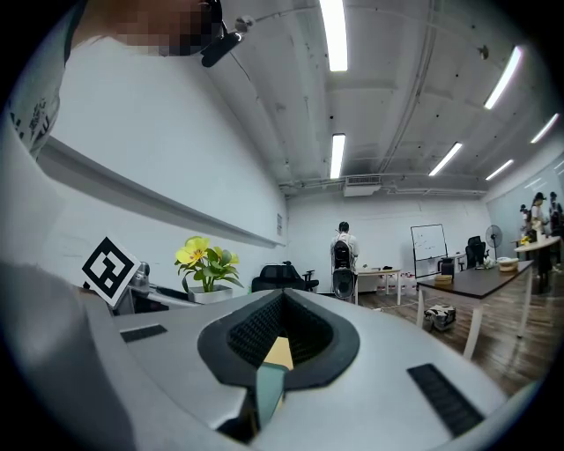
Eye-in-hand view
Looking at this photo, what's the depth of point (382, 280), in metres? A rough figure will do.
3.0 m
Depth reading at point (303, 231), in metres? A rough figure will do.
4.1 m
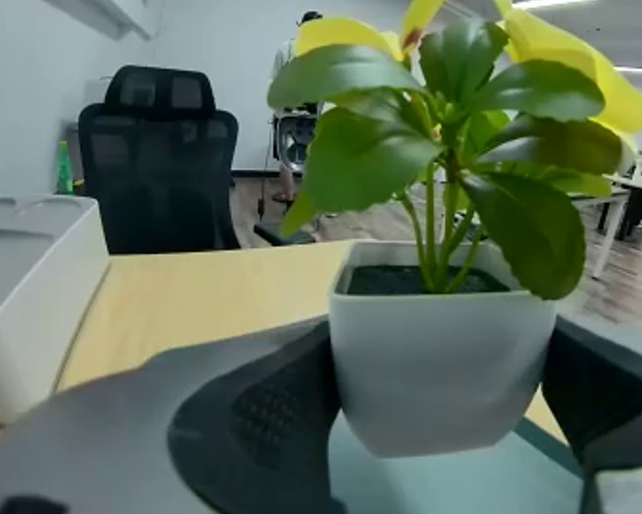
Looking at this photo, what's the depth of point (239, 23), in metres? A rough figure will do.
2.8 m
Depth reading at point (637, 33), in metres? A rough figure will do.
2.2 m
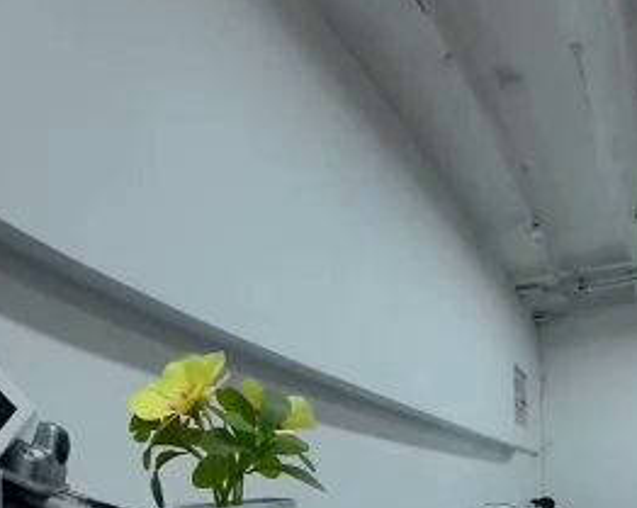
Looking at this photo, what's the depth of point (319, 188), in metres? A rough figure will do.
1.7 m
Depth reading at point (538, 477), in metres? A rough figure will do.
2.8 m
